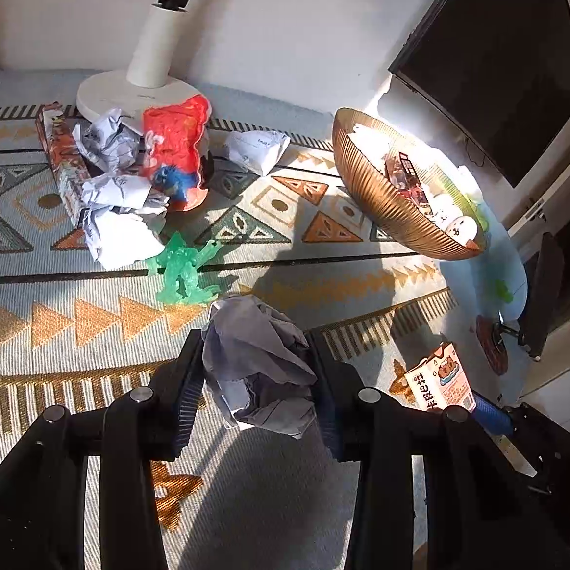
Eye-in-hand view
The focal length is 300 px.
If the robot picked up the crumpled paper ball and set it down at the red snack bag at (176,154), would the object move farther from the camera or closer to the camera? farther
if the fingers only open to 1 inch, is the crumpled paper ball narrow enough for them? no
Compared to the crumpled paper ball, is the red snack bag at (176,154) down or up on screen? up
